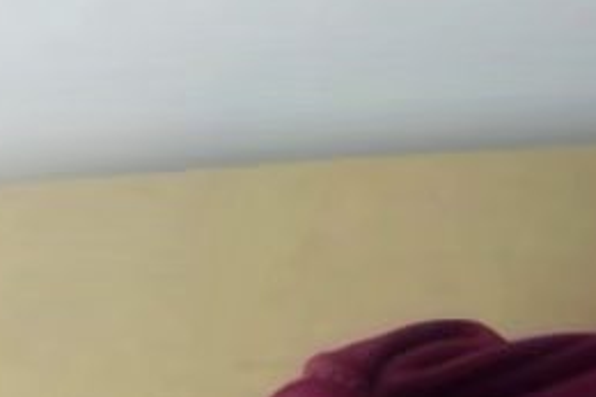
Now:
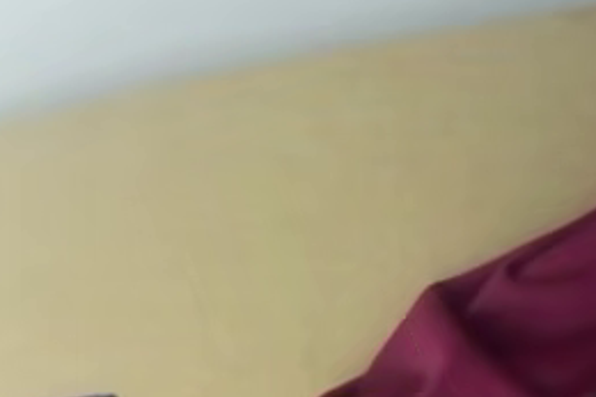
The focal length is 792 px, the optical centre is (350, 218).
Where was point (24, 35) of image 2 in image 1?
[167, 67]
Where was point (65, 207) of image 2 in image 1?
[175, 296]
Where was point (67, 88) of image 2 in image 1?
[210, 131]
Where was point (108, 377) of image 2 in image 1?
out of view
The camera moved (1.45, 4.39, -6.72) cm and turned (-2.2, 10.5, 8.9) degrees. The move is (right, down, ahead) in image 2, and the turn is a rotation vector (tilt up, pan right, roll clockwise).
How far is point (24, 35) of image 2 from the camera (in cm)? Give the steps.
Same point in image 1: (167, 67)
Lens distortion: too large to triangulate
Estimated depth ~ 54.2 cm
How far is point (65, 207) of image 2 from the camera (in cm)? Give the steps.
Same point in image 1: (175, 296)
Lens distortion: too large to triangulate
Estimated depth ~ 39.2 cm
